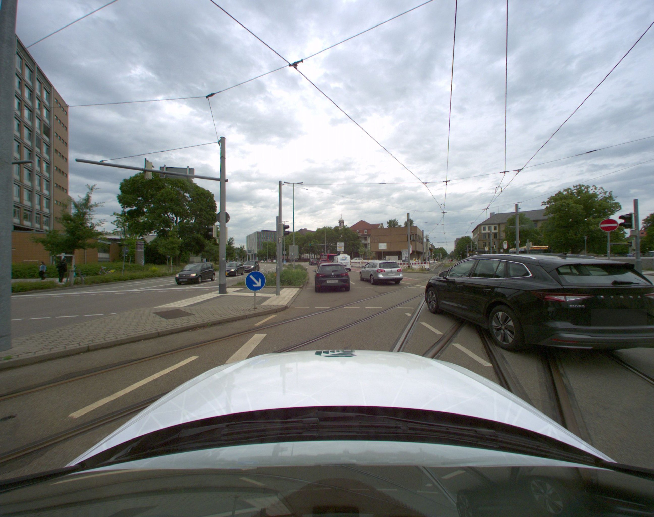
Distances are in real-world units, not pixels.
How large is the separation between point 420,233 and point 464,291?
51.1 meters

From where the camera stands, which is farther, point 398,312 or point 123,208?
point 123,208

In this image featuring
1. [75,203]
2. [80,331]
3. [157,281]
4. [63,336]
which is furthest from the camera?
[157,281]

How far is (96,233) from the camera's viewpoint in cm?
1912

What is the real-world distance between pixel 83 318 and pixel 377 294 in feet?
32.3

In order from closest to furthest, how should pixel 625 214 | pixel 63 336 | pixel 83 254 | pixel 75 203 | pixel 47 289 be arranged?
pixel 63 336 → pixel 625 214 → pixel 47 289 → pixel 75 203 → pixel 83 254

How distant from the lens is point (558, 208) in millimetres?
67930

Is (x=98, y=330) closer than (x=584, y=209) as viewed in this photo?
Yes

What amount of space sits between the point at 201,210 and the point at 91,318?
45651 millimetres

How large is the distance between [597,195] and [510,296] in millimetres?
90191

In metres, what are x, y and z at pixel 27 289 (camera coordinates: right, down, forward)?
(-18.28, 1.94, 14.72)

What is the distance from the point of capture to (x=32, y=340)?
4.50 meters

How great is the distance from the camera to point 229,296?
10.6 m

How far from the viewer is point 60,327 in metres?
5.74

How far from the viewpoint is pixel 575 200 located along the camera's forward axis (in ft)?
208

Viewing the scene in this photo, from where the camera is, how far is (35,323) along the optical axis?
6702mm

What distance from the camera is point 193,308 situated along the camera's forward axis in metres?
7.55

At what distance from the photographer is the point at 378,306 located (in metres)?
8.03

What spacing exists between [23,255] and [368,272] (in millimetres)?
40803

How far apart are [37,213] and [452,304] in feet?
235

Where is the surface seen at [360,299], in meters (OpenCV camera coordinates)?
(1.15, 1.64, 9.68)

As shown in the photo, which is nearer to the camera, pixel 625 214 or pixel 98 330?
pixel 98 330

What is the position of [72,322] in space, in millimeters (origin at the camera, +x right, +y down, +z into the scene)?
(-6889, 1733, 6512)
